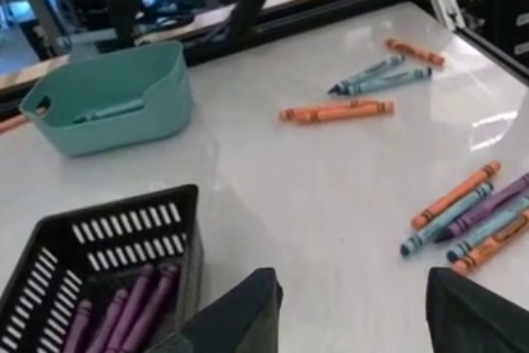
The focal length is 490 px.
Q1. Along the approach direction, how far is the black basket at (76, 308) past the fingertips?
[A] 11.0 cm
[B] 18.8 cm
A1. [B]

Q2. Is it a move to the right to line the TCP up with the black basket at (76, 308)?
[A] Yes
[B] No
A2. [B]

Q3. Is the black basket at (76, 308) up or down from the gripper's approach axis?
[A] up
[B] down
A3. [B]

